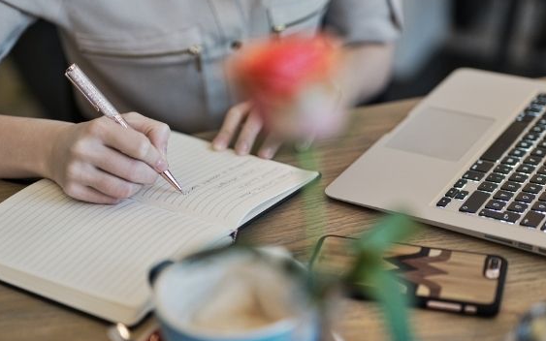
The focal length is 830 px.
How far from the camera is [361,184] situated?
0.82 m

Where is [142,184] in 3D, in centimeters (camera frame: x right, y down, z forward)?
(-12, 1, 80)

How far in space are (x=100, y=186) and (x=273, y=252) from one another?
0.27 m

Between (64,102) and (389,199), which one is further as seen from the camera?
(64,102)

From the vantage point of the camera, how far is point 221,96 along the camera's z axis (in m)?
1.15

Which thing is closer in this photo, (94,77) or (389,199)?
(389,199)

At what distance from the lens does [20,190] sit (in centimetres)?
86

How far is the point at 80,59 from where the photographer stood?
1151 mm

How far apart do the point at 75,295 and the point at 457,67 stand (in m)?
2.16

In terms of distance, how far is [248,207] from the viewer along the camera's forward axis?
766 mm

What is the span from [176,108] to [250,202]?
1.36ft

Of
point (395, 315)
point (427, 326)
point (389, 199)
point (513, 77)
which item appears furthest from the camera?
point (513, 77)

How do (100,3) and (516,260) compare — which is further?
(100,3)

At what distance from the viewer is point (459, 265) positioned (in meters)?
0.68

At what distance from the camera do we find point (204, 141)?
3.04ft

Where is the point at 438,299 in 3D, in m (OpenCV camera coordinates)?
(0.13, 0.10, 0.65)

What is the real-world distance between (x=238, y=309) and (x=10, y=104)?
2.00m

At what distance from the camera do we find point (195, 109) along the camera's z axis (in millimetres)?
1159

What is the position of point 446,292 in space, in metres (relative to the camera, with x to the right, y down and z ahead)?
(0.14, 0.10, 0.65)

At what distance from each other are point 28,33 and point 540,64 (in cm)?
166

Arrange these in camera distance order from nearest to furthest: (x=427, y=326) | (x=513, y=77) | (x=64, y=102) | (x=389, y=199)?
1. (x=427, y=326)
2. (x=389, y=199)
3. (x=513, y=77)
4. (x=64, y=102)

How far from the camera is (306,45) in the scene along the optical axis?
41cm

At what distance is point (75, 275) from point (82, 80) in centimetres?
20
